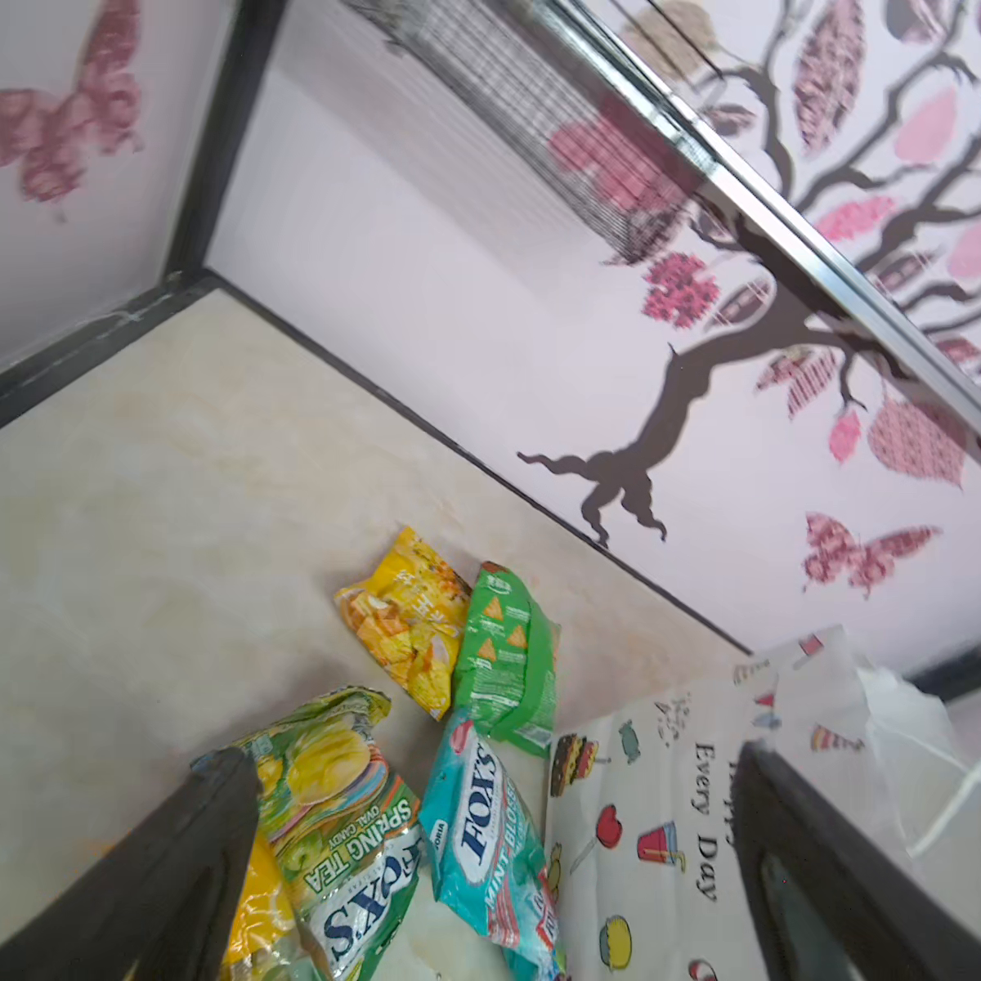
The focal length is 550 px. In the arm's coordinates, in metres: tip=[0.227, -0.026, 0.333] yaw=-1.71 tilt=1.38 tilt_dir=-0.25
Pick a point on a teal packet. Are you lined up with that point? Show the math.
Teal packet: pixel (489, 853)
Spot straight below the gripper: below the picture
Offset right in the picture ≈ 0.157 m
Offset up in the picture ≈ 0.083 m
Picture right, in the arm's axes = (cos(yaw), sin(yaw)) = (cos(-1.71), sin(-1.71)) = (-0.139, -0.990)
Picture up, in the arm's axes = (-sin(yaw), cos(yaw)) = (0.990, -0.139)
Move = offset right * picture right + offset up * picture up = 0.157 * (-0.139, -0.990) + 0.083 * (0.990, -0.139) = (0.060, -0.167) m
New position = tip + move = (0.227, -0.026) + (0.060, -0.167) = (0.287, -0.193) m
Length of the move = sqrt(0.060^2 + (-0.167)^2) = 0.177 m
Lined up (within 0.02 m)? 0.177 >= 0.02, so no
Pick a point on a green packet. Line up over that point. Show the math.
Green packet: pixel (505, 672)
Spot straight below the gripper: below the picture
Offset right in the picture ≈ 0.185 m
Offset up in the picture ≈ 0.220 m
Picture right, in the arm's axes = (cos(yaw), sin(yaw)) = (cos(-1.71), sin(-1.71)) = (-0.139, -0.990)
Picture up, in the arm's axes = (-sin(yaw), cos(yaw)) = (0.990, -0.139)
Move = offset right * picture right + offset up * picture up = 0.185 * (-0.139, -0.990) + 0.220 * (0.990, -0.139) = (0.192, -0.214) m
New position = tip + move = (0.227, -0.026) + (0.192, -0.214) = (0.419, -0.240) m
Length of the move = sqrt(0.192^2 + (-0.214)^2) = 0.288 m
Lined up before the move (within 0.02 m)? 0.288 >= 0.02, so no
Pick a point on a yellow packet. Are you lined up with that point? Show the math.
Yellow packet: pixel (401, 611)
Spot straight below the gripper: below the picture
Offset right in the picture ≈ 0.090 m
Offset up in the picture ≈ 0.256 m
Picture right, in the arm's axes = (cos(yaw), sin(yaw)) = (cos(-1.71), sin(-1.71)) = (-0.139, -0.990)
Picture up, in the arm's axes = (-sin(yaw), cos(yaw)) = (0.990, -0.139)
Move = offset right * picture right + offset up * picture up = 0.090 * (-0.139, -0.990) + 0.256 * (0.990, -0.139) = (0.241, -0.125) m
New position = tip + move = (0.227, -0.026) + (0.241, -0.125) = (0.468, -0.151) m
Length of the move = sqrt(0.241^2 + (-0.125)^2) = 0.271 m
Lined up (within 0.02 m)? 0.271 >= 0.02, so no
